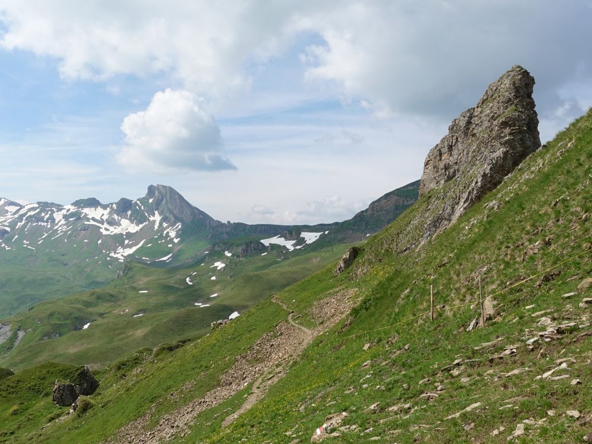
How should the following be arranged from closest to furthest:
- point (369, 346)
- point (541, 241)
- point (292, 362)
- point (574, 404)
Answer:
point (574, 404) → point (541, 241) → point (369, 346) → point (292, 362)

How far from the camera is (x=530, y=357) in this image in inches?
622

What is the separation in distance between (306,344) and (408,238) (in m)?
30.5

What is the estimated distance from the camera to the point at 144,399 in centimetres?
5203

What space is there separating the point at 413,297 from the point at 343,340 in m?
8.87

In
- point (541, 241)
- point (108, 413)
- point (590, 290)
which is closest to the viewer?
point (590, 290)

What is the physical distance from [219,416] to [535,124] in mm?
62710

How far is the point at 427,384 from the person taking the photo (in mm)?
18375

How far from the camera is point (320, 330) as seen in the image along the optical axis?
158 ft

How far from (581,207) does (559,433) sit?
20.2 meters

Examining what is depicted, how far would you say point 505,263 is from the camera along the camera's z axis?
26.5 m

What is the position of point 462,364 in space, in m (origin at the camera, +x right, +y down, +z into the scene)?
(8.80, 7.52, 18.52)

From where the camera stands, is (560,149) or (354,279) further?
(354,279)

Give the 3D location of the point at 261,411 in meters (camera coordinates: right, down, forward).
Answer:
(-2.81, 15.38, 28.42)

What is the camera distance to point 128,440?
43.0 meters

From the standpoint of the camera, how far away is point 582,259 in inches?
848

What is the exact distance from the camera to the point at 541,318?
18562 mm

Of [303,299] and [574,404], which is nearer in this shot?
[574,404]

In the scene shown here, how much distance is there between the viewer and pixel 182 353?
75.8m

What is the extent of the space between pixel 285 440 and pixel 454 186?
169 ft

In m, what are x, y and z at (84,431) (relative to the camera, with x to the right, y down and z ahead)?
(-32.68, 32.41, 54.16)

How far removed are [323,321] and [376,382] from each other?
28682 millimetres

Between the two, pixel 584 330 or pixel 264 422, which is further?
pixel 264 422
